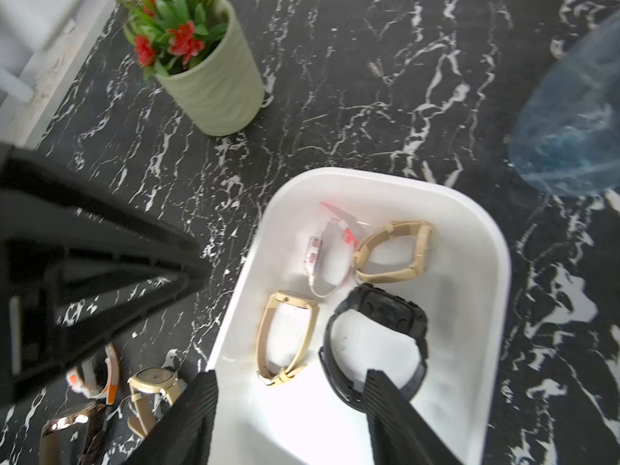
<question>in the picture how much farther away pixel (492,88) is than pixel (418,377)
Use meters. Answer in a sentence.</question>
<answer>How much farther pixel (492,88) is than pixel (418,377) from the camera: 0.081 meters.</answer>
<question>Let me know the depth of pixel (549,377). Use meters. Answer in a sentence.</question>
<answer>The camera sees pixel (549,377) at a depth of 0.196 meters.</answer>
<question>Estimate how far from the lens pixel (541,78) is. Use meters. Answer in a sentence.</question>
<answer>In camera coordinates, pixel (541,78) has a depth of 0.266 meters.</answer>
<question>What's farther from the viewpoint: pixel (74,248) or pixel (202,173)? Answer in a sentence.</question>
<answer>Of the pair pixel (74,248) and pixel (202,173), the one farther out is pixel (202,173).</answer>
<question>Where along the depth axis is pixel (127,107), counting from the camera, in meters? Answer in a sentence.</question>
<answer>Pixel (127,107) appears at a camera distance of 0.408 meters.</answer>
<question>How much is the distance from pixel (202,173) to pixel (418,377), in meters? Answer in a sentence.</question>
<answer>Taking depth into account, pixel (202,173) and pixel (418,377) are 0.307 meters apart.</answer>
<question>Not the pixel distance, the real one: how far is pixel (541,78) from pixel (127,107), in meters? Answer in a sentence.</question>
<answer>The estimated distance from pixel (127,107) to pixel (541,78) is 0.541 meters.</answer>
